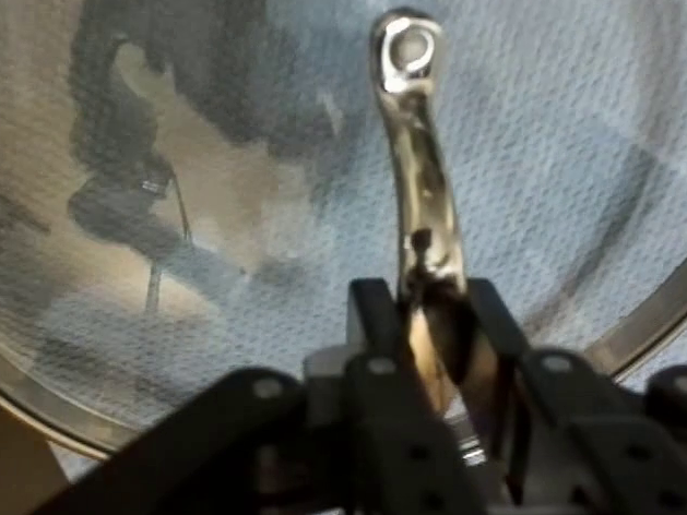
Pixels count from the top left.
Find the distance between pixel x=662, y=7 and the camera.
27.8 cm
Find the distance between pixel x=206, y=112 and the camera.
27.2 cm
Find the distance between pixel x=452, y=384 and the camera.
16.6 cm
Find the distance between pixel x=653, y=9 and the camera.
27.7 cm
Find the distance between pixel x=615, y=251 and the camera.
31.2 cm
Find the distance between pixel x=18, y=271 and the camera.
28.3 cm
